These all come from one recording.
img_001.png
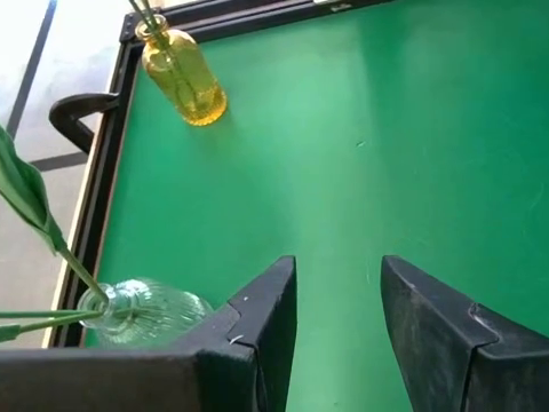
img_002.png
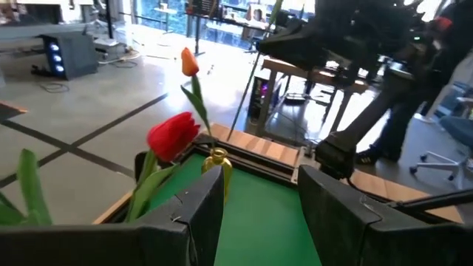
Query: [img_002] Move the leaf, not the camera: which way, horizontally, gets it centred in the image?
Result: right
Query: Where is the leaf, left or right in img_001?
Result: left
